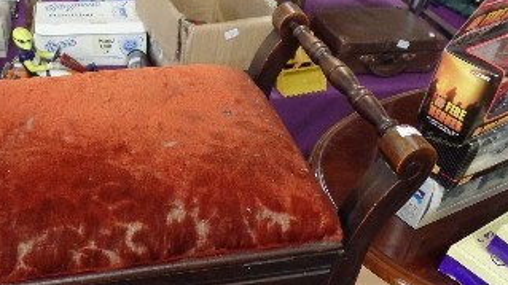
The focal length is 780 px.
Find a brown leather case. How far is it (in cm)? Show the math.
Position in the image: (379, 40)
Edge pixels: (311, 26), (441, 50)
Size in pixels = √((441 − 311)² + (50 − 26)²) = 132 px
Real size ≈ 37.4 cm
Distance from the camera = focal length × real size / size in pixels = 780 × 37.4 / 132 = 221.0 cm
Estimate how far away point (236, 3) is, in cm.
217.7
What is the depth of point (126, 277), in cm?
128.9
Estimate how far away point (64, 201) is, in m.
1.269
